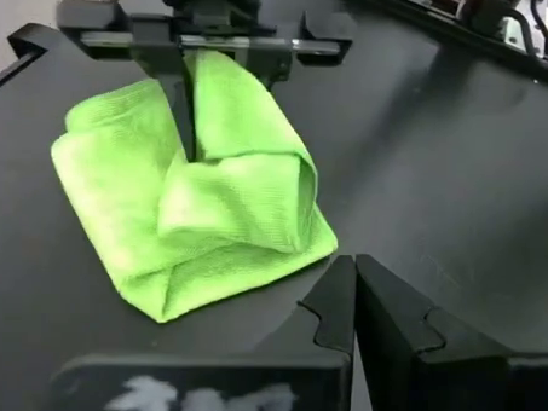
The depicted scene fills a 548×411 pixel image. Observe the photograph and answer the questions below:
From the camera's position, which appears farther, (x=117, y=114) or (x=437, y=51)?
(x=437, y=51)

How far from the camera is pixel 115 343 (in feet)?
0.819

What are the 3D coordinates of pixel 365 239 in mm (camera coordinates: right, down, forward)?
(73, 27, 305)

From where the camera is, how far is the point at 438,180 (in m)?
0.342

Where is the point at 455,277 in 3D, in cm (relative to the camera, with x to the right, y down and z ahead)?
(14.3, 5.7, 29.7)

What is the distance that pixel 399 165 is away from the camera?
34.6 centimetres

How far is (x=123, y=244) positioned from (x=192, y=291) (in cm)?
5.4

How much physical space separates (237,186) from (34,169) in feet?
0.523

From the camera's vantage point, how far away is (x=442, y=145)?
14.32 inches

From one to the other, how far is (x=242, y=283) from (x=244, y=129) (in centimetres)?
10.4

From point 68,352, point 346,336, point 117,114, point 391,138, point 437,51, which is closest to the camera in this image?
point 346,336

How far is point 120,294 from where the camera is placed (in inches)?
10.40

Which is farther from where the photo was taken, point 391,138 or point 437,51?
point 437,51

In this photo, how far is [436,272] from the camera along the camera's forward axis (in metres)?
0.297

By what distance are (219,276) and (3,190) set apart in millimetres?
163

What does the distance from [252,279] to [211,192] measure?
6.7 cm

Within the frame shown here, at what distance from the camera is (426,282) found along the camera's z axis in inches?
11.49

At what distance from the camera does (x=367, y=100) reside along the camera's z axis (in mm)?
382

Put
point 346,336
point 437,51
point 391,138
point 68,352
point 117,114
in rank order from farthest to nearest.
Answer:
point 437,51 → point 391,138 → point 117,114 → point 68,352 → point 346,336

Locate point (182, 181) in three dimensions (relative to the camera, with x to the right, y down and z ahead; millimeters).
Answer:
(-60, -16, 267)

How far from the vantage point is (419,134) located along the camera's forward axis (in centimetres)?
36.8

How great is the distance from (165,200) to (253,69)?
10.8 cm

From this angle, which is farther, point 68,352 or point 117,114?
point 117,114
